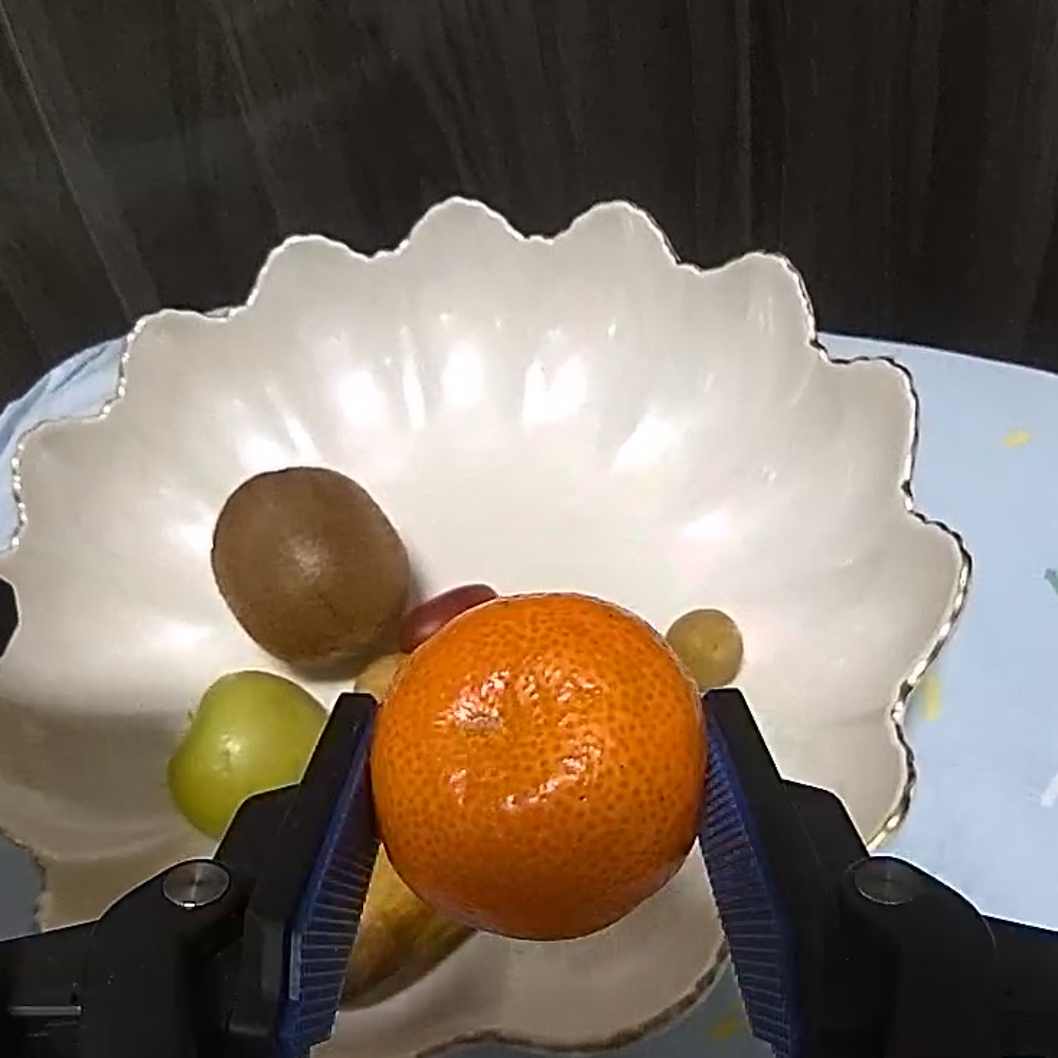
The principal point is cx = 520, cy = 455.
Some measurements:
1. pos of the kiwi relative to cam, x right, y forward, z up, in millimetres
(-63, 240, -23)
